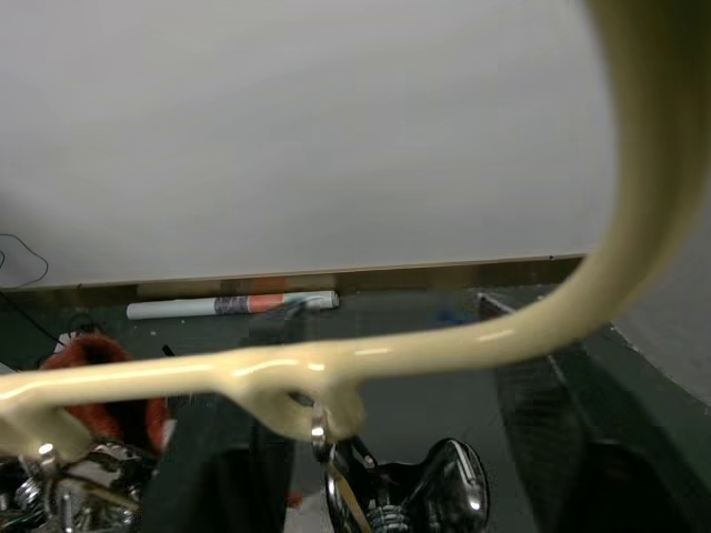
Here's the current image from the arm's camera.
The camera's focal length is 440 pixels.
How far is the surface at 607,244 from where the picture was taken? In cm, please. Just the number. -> 6.9
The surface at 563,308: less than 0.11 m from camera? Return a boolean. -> True
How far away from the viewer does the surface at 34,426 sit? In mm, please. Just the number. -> 66
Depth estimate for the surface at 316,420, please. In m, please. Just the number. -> 0.067
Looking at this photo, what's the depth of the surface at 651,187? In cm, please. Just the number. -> 11.3
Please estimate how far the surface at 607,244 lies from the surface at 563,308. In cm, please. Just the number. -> 1.3
